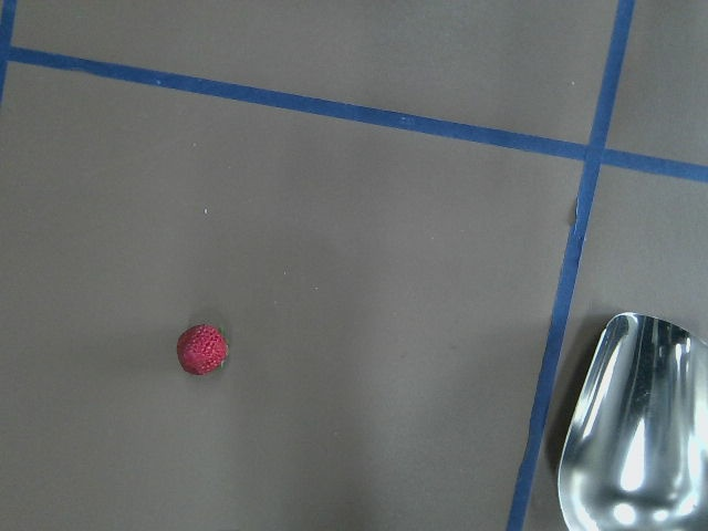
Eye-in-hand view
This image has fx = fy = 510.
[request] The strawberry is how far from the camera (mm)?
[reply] ~319 millimeters
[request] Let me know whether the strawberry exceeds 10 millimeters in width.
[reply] yes
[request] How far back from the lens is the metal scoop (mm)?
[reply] ~312 millimeters
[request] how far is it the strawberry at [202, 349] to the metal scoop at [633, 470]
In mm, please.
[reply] ~275 millimeters
